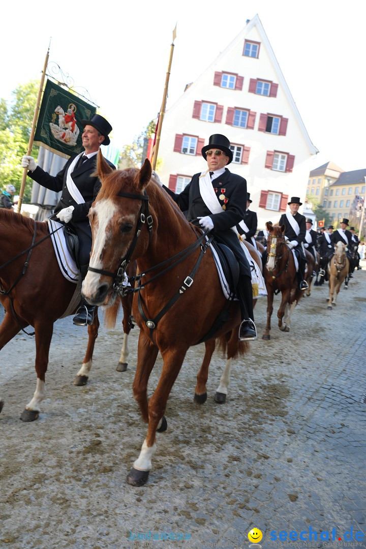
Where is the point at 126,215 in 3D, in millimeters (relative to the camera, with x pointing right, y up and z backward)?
(-367, 381, -2539)

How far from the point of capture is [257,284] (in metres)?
4.84

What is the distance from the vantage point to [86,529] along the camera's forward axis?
2.57 metres

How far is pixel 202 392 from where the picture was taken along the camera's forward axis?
15.3ft

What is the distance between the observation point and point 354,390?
562cm

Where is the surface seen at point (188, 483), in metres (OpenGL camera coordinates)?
(0.05, -1.69, -3.16)

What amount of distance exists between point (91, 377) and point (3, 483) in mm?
2232

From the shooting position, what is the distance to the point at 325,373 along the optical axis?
20.7ft

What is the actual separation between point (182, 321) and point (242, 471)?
4.75 ft

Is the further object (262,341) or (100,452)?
(262,341)

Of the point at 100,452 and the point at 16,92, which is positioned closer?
the point at 100,452

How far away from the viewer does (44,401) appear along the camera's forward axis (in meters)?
4.26

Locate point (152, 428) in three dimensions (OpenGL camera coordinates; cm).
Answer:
(-25, -126, -320)

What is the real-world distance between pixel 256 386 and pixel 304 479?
2.15 metres

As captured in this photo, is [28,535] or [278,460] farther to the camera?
[278,460]

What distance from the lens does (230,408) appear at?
184 inches

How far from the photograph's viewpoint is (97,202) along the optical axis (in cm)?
255

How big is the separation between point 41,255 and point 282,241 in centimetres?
629

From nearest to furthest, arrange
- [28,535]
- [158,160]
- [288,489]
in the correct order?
[28,535] < [288,489] < [158,160]

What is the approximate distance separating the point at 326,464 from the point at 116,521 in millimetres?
2037

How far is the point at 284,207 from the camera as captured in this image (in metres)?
30.7

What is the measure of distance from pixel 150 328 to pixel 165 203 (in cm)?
101

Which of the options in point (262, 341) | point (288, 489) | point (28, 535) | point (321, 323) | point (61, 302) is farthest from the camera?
point (321, 323)
